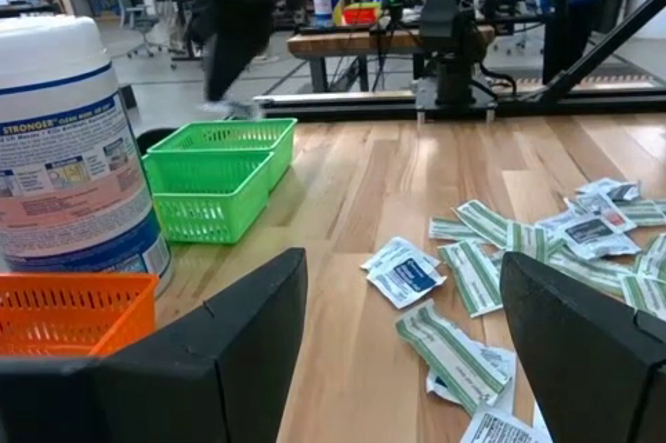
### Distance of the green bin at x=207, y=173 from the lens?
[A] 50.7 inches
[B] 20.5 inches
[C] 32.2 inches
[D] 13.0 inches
B

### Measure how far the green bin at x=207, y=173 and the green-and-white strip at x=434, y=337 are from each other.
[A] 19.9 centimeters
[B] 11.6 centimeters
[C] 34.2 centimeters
C

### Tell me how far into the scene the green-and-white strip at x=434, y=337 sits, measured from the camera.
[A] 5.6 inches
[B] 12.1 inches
B

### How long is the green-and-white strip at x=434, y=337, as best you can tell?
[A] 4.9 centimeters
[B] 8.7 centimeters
B

